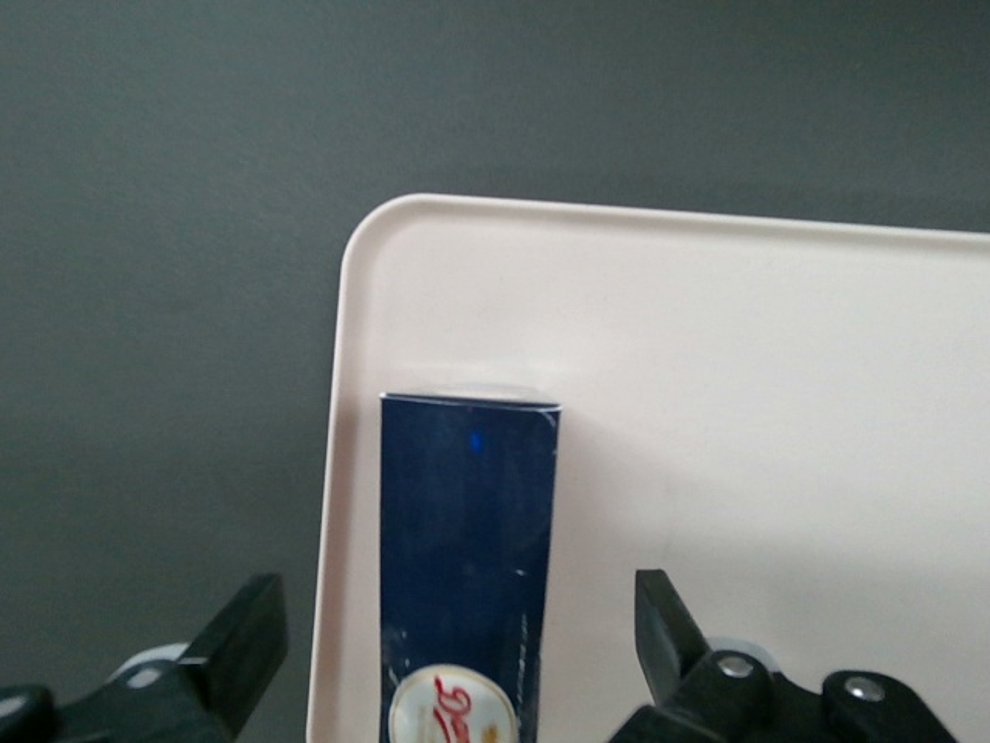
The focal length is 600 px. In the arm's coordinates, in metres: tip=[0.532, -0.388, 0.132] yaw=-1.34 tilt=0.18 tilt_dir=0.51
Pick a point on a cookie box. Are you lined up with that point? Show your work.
Cookie box: at (466, 556)
Where the gripper would land: (468, 537)
Offset right in the picture ≈ -0.002 m
Offset up in the picture ≈ -0.007 m
Picture right, in the arm's axes = (cos(yaw), sin(yaw)) = (cos(-1.34), sin(-1.34)) = (0.229, -0.973)
Picture up, in the arm's axes = (-sin(yaw), cos(yaw)) = (0.973, 0.229)
Move = offset right * picture right + offset up * picture up = -0.002 * (0.229, -0.973) + (-0.007) * (0.973, 0.229) = (-0.007, 0.000) m
Goal = tip + move = (0.532, -0.388) + (-0.007, 0.000) = (0.525, -0.388) m
Length of the move = sqrt((-0.007)^2 + 0.000^2) = 0.007 m
Lined up (within 0.02 m)? 0.007 < 0.02, so yes
